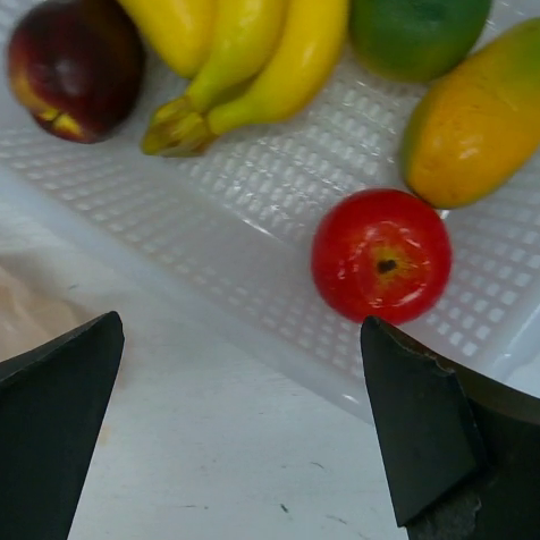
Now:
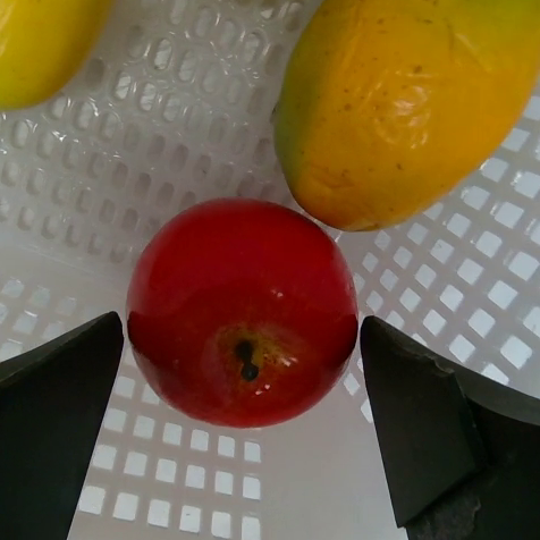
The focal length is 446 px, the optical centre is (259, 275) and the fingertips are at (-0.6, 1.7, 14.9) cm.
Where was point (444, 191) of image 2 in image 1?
[495, 179]
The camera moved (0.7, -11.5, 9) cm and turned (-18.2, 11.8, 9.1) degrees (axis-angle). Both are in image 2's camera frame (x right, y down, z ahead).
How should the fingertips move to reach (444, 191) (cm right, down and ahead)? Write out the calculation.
Match in image 1: (495, 179)
Lens distortion: small
Corrected for the turn = (495, 179) rotated by (18.2, -11.8, -9.1) degrees = (381, -3)
Shift in y = -3 - 191 = -194 px
Pixels from centre = -3 - 275 = -278 px
Depth = (focal length · move down - pixels from centre · move ahead) / shift = (446 · (-11.5) - (-278) · 9) / (-194) = (-5129 - (-2502)) / (-194) = -2627 / (-194) = 13.5 cm
Right of the camera = (x - centre x) · depth / focal length = (444 - 259) · 13.5 / 446 = 5.6 cm
Down from the camera = (y - centre y) · depth / focal length = (191 - 275) · 13.5 / 446 = -2.5 cm
Offset = (right, down, depth) - fingertips = (5.6, -2.5, 13.5) - (-0.6, 1.7, 14.9) = (6.2, -4.2, -1.4) cm
Between the fingers? no
